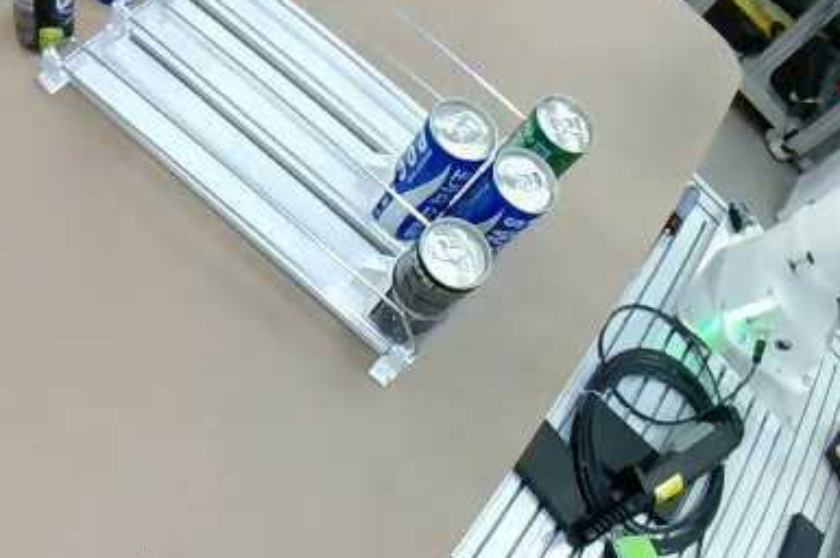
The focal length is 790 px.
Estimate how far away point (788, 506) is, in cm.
87.0
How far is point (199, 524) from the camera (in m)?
0.54
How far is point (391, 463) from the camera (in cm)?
59.2
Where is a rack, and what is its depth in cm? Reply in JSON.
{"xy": [236, 86], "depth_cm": 65.6}
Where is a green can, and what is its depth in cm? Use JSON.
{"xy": [557, 129], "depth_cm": 55.9}
